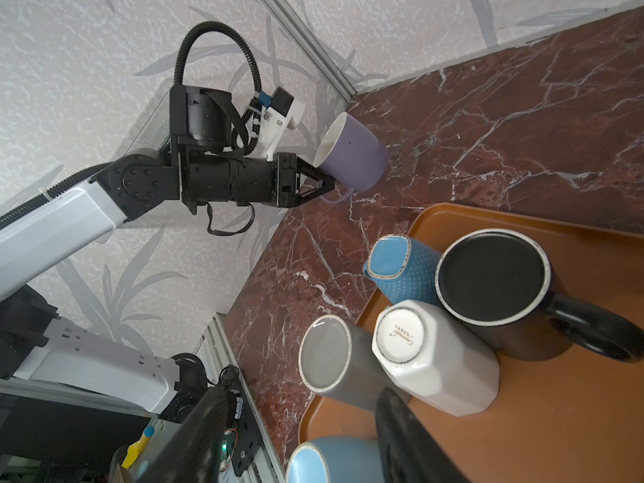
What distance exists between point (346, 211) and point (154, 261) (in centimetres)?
50.0

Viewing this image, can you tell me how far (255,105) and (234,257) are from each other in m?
0.497

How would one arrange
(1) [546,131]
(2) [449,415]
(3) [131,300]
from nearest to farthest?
(2) [449,415], (1) [546,131], (3) [131,300]

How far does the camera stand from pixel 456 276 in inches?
9.87

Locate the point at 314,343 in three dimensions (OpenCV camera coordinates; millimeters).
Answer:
(-10, 106, 301)

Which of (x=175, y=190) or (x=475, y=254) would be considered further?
(x=175, y=190)

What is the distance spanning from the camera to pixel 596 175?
0.307 meters

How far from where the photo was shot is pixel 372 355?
0.278 metres

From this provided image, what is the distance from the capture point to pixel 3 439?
129.9 cm

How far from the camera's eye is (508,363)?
279 millimetres

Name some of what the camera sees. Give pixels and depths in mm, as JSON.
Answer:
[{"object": "purple mug", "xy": [353, 157], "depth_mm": 388}]

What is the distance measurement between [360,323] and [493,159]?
281 millimetres

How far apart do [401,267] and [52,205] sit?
0.359m

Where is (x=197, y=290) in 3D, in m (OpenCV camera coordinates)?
(-0.355, 0.129, 0.735)

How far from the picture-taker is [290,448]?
0.399m

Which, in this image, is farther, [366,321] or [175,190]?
[366,321]

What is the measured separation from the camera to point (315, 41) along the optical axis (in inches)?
28.44

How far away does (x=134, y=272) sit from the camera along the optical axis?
2.107 ft
